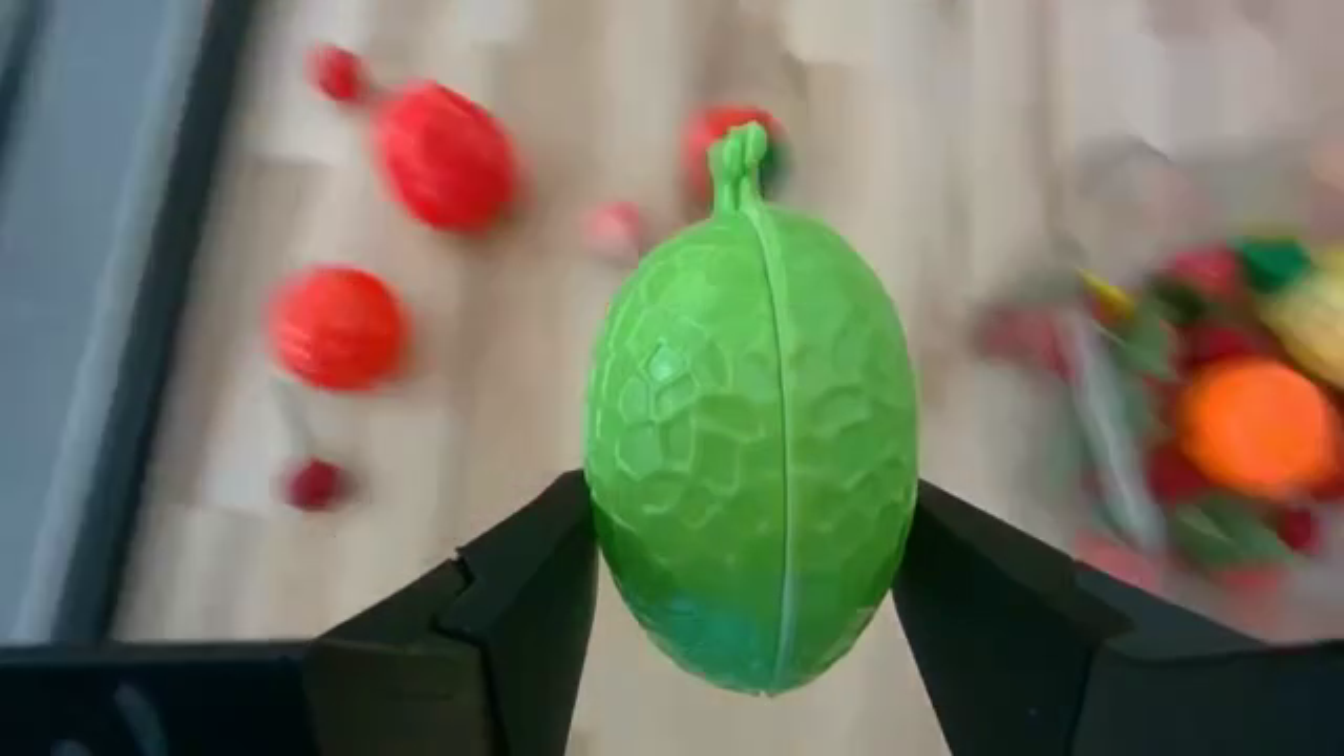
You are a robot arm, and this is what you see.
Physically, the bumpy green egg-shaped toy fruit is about 0.08 meters in length.
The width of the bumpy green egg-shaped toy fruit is 0.04 meters.
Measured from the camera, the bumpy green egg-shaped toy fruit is 0.08 meters away.
